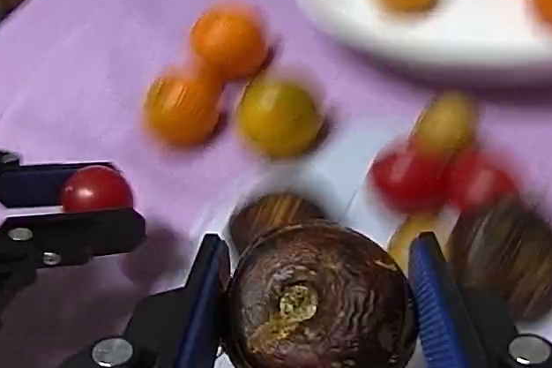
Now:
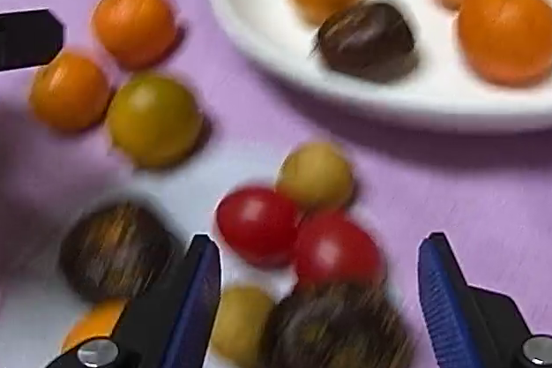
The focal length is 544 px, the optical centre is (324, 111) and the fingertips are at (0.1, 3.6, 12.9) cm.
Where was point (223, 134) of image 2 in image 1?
[347, 116]
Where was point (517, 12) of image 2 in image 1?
out of view
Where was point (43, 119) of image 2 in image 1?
[164, 137]
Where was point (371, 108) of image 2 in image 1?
[475, 71]
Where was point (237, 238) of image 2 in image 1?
[395, 191]
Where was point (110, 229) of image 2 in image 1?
[275, 208]
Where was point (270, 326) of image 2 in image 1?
[456, 245]
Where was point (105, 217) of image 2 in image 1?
[267, 200]
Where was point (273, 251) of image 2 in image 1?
[427, 197]
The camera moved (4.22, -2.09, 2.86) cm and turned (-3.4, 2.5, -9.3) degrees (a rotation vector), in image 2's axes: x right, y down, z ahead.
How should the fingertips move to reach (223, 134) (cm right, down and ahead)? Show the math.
Match in image 1: (347, 116)
Lens distortion: small
With the camera's turn undone = (347, 116) rotated by (3.4, -2.5, 9.3) degrees = (325, 86)
Disparity in x = 325 - 223 = 102 px
Pixels from centre = 325 - 324 = 1 px
Depth = (focal length * move right - pixels from centre * move ahead) / disparity = (544 * 4.22 - 1 * 2.86) / 102 = (2295.68 - 2.86) / 102 = 2292.82 / 102 = 22.5 cm
Right of the camera = (x - centre x) * depth / focal length = (223 - 324) * 22.5 / 544 = -4.2 cm
Down from the camera = (y - centre y) * depth / focal length = (134 - 111) * 22.5 / 544 = 1.0 cm
Offset = (right, down, depth) - fingertips = (-4.2, 1.0, 22.5) - (0.1, 3.6, 12.9) = (-4.3, -2.6, 9.6) cm
If I closed now, would that point be between the fingertips? no
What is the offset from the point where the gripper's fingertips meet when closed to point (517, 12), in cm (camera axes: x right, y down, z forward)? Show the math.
Match in image 1: out of view, so can't triangulate
Depth: about 19.7 cm
Right of the camera: about 7.4 cm
Down from the camera: about -3.8 cm
Offset = (right, down, depth) - fingertips = (7.4, -3.8, 19.7) - (0.1, 3.6, 12.9) = (7.3, -7.4, 6.8) cm
If I closed now, would that point be between the fingertips? no
